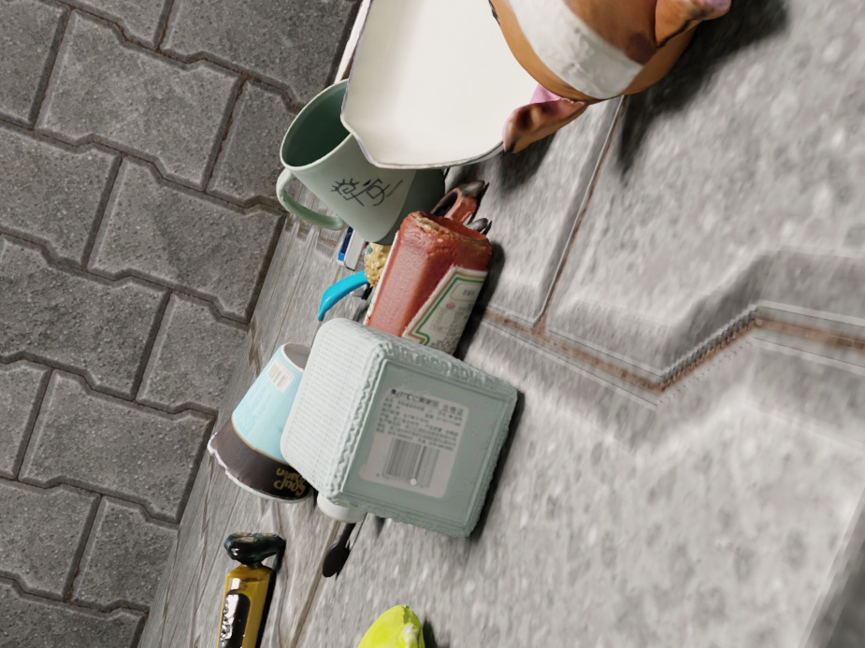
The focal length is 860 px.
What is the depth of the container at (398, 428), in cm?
44.6
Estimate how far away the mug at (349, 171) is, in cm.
64.4
